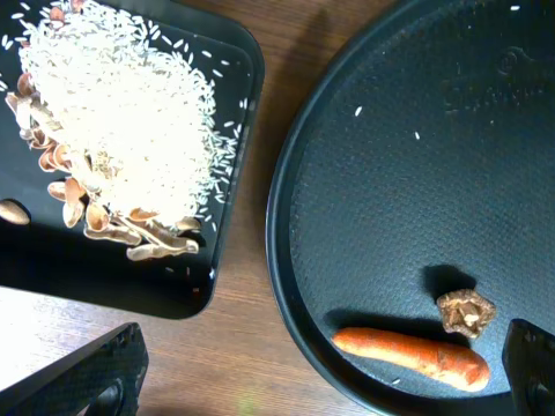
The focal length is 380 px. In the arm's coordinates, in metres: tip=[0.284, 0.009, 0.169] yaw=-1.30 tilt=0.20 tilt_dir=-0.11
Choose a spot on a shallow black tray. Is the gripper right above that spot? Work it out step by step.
Shallow black tray: pixel (38, 258)
Going straight down, the gripper lands at: (308, 188)
Error right in the image ≈ -0.192 m
Error up in the image ≈ -0.048 m
Image right, in the arm's axes = (cos(yaw), sin(yaw)) = (cos(-1.30), sin(-1.30)) = (0.267, -0.964)
Image up, in the arm's axes = (-sin(yaw), cos(yaw)) = (0.964, 0.267)
Move = error right × image right + error up × image up = -0.192 × (0.267, -0.964) + (-0.048) × (0.964, 0.267) = (-0.098, 0.172) m
Target = tip + move = (0.284, 0.009) + (-0.098, 0.172) = (0.186, 0.181) m
Length of the move = √((-0.098)² + 0.172²) = 0.198 m
Lined up (within 0.02 m)? 0.198 ≥ 0.02, so no
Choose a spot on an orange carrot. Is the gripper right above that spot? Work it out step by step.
Orange carrot: pixel (441, 359)
Going straight down, the gripper lands at: (308, 188)
Error right in the image ≈ 0.102 m
Error up in the image ≈ -0.133 m
Image right, in the arm's axes = (cos(yaw), sin(yaw)) = (cos(-1.30), sin(-1.30)) = (0.267, -0.964)
Image up, in the arm's axes = (-sin(yaw), cos(yaw)) = (0.964, 0.267)
Move = error right × image right + error up × image up = 0.102 × (0.267, -0.964) + (-0.133) × (0.964, 0.267) = (-0.101, -0.134) m
Target = tip + move = (0.284, 0.009) + (-0.101, -0.134) = (0.183, -0.125) m
Length of the move = √((-0.101)² + (-0.134)²) = 0.168 m
Lined up (within 0.02 m)? 0.168 ≥ 0.02, so no
